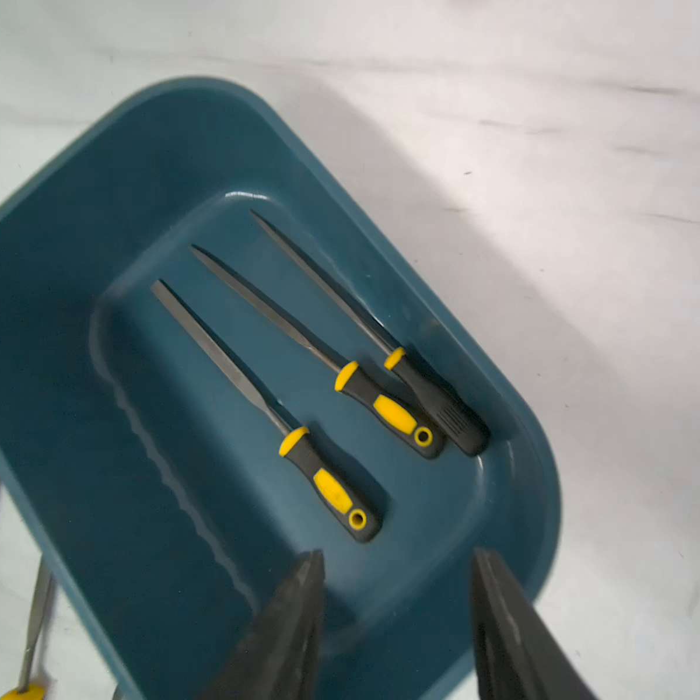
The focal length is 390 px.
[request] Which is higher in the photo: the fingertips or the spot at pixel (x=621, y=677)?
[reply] The fingertips.
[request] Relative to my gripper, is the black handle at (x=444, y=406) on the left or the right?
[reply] Right.
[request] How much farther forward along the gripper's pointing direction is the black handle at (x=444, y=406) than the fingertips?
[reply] 91 millimetres.
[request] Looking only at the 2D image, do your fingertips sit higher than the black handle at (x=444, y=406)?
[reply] No.
